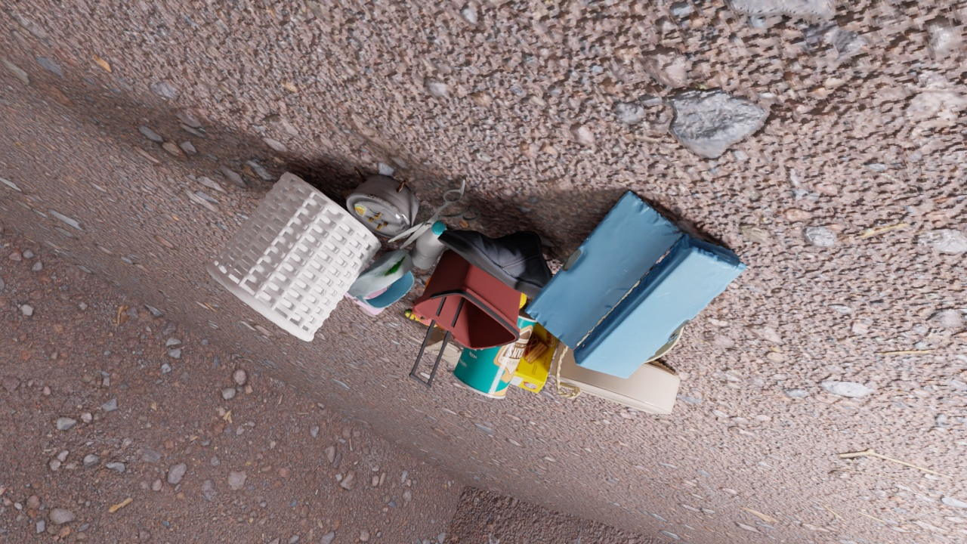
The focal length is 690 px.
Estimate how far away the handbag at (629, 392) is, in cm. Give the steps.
Edge pixels: (552, 362), (677, 393)
Actual span across the view ~ 22.0 cm
Apparent span = sqrt((677 - 552)**2 + (393 - 362)**2) = 129 px
Distance from the camera = focal length * actual span / apparent span = 690 * 22.0 / 129 = 117.7 cm
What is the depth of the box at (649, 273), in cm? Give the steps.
Edge pixels: (578, 365), (702, 240)
Actual span across the view ~ 21.5 cm
Apparent span = sqrt((702 - 578)**2 + (365 - 240)**2) = 176 px
Distance from the camera = focal length * actual span / apparent span = 690 * 21.5 / 176 = 84.3 cm
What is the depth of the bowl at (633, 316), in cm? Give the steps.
Edge pixels: (678, 260), (577, 364)
Actual span across the view ~ 19.6 cm
Apparent span = sqrt((678 - 577)**2 + (364 - 260)**2) = 145 px
Distance from the camera = focal length * actual span / apparent span = 690 * 19.6 / 145 = 93.3 cm
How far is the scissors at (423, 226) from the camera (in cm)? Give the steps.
Edge pixels: (390, 242), (465, 179)
Actual span across the view ~ 13.5 cm
Apparent span = sqrt((465 - 390)**2 + (242 - 179)**2) = 98 px
Distance from the camera = focal length * actual span / apparent span = 690 * 13.5 / 98 = 95.1 cm
